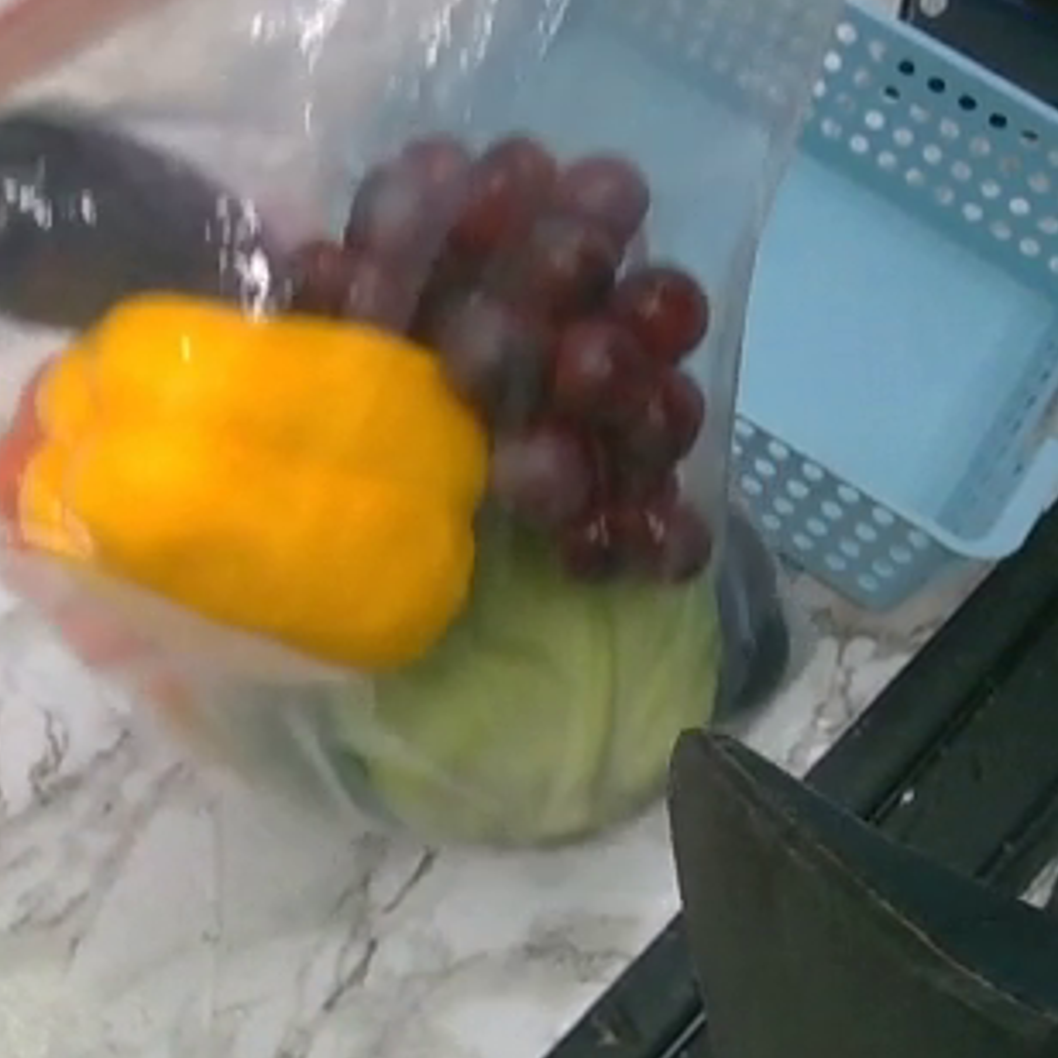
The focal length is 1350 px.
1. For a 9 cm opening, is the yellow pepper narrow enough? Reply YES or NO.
YES
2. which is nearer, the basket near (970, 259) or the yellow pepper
The yellow pepper is nearer.
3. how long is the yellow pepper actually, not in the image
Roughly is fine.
Somewhere around 9 cm.
